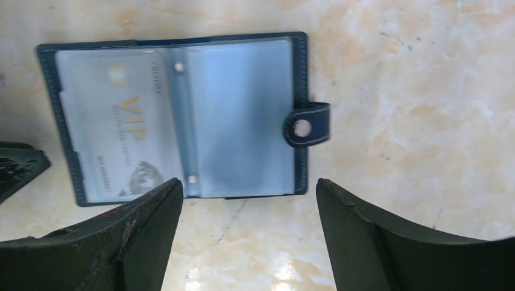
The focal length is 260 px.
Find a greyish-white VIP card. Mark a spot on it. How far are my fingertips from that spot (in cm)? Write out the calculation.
Where the fingertips would meet: pixel (250, 183), depth ≈ 14.9 cm
Greyish-white VIP card: pixel (121, 133), depth ≈ 15.9 cm
Ahead = object depth − fingertip depth = 15.9 − 14.9 = 1.0 cm
Right of the fingertips ≈ -7.9 cm
Down from the fingertips ≈ -2.9 cm
Distance = √(ahead² + right² + down²) = √(1.0² + (-7.9)² + (-2.9)²) = 8.5 cm
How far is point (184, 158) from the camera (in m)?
0.168
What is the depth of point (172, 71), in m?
0.153
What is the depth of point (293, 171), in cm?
17.8
